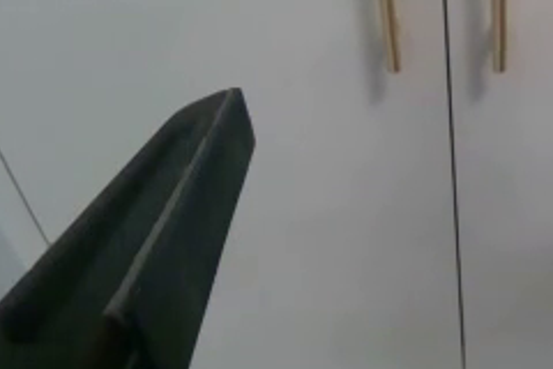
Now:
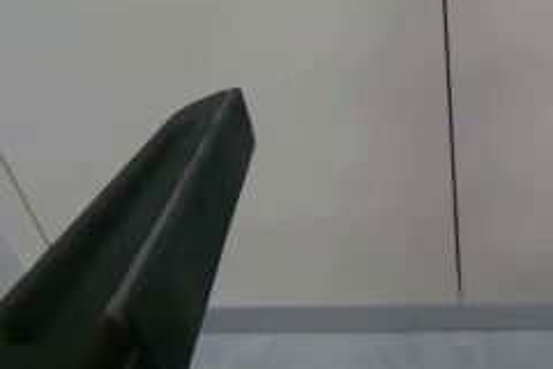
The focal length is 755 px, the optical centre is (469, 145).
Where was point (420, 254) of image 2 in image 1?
[429, 344]
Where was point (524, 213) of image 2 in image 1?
[521, 311]
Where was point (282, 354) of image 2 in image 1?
out of view
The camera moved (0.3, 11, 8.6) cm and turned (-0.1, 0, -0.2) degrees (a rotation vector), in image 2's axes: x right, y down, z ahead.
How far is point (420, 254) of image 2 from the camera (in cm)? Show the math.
In image 1: (429, 344)
Lens distortion: small
Without the rotation = (429, 344) rotated by (0.1, 0, 0.2) degrees = (428, 342)
Disparity in y = 342 - 254 = 88 px
Pixels from centre = 342 - 145 = 197 px
Depth = (focal length · move down - pixels from centre · move ahead) / disparity = (755 · 11 - 197 · 8.6) / 88 = (8305 - 1694.2) / 88 = 6610.8 / 88 = 75.1 cm
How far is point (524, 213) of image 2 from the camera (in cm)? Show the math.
In image 1: (521, 311)
Lens distortion: small
Without the rotation = (521, 311) rotated by (0.1, 0, 0.2) degrees = (520, 310)
Disparity in y = 310 - 213 = 97 px
Pixels from centre = 310 - 145 = 165 px
Depth = (focal length · move down - pixels from centre · move ahead) / disparity = (755 · 11 - 165 · 8.6) / 97 = (8305 - 1419) / 97 = 6886 / 97 = 71.0 cm
